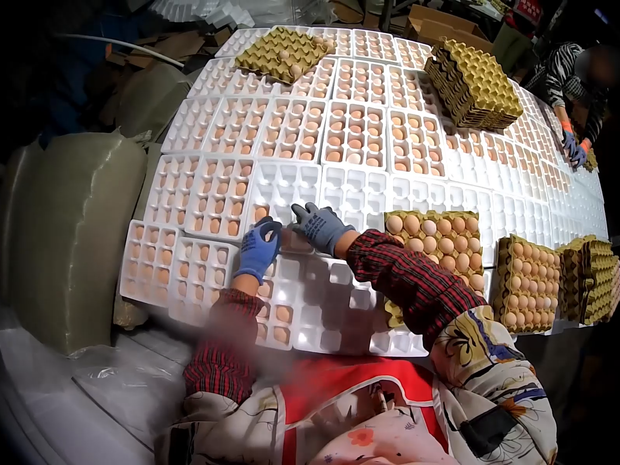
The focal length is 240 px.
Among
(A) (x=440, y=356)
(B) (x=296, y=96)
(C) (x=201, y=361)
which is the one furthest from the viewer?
(B) (x=296, y=96)

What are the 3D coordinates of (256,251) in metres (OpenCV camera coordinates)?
(-0.108, 0.038, 0.477)

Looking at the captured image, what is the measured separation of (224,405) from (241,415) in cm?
3.0

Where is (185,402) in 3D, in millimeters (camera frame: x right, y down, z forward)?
(-171, 233, 230)

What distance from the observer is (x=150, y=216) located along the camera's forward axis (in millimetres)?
661

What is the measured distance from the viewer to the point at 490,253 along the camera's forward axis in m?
0.564

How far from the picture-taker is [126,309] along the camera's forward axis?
22.72 inches

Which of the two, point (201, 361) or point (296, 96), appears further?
point (296, 96)

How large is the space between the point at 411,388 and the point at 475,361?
85mm

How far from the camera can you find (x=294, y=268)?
68.7 cm

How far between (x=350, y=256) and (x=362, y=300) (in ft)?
0.850

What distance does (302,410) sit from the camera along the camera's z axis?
0.223m

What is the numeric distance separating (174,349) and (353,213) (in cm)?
90.7

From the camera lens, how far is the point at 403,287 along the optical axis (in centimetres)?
34.4

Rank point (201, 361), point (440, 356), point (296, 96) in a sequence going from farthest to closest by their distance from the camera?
point (296, 96) > point (201, 361) > point (440, 356)

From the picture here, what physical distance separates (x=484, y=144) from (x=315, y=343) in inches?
33.47

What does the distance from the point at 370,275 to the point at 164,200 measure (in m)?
0.649

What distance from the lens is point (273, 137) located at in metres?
0.695

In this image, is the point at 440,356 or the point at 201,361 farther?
the point at 201,361

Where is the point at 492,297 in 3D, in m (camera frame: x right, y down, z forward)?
(0.543, 0.194, 0.532)

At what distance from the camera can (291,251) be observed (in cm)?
59.3

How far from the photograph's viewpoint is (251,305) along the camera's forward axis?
1.365ft
